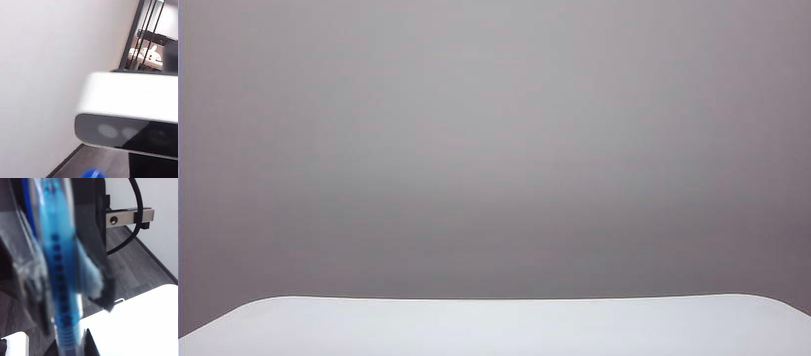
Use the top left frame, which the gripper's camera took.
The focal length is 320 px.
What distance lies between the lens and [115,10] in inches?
70.76

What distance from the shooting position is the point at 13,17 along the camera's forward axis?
1023 millimetres

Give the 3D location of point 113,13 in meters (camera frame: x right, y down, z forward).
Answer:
(0.131, -0.402, 1.765)

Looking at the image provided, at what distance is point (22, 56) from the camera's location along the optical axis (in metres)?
1.132

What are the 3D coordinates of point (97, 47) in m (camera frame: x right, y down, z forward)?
(0.046, -0.217, 1.708)

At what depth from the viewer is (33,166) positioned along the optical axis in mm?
1482

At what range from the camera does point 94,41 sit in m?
1.656

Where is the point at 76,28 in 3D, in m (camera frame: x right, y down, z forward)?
(-0.051, -0.255, 1.425)

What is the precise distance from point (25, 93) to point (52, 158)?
54.1cm

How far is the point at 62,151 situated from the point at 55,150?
9.3 cm

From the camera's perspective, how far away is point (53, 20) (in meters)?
1.240

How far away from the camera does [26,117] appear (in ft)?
4.213

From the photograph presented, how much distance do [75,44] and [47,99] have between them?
275 mm

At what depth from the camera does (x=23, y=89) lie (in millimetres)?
1204

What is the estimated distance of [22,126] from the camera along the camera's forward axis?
1.278 metres
